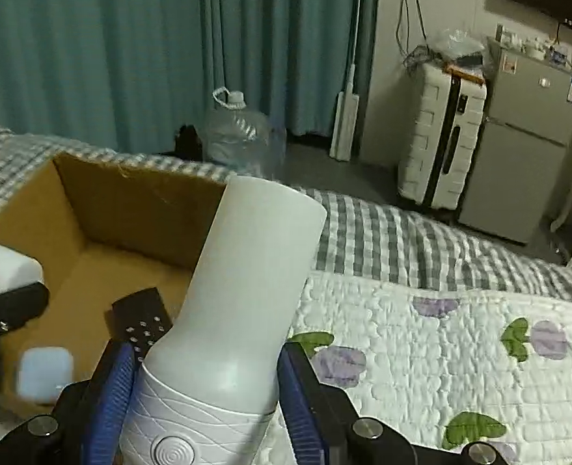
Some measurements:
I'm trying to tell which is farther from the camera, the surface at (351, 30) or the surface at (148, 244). the surface at (351, 30)
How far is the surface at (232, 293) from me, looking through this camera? 10.6 centimeters
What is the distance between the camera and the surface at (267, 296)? 10.8 centimeters
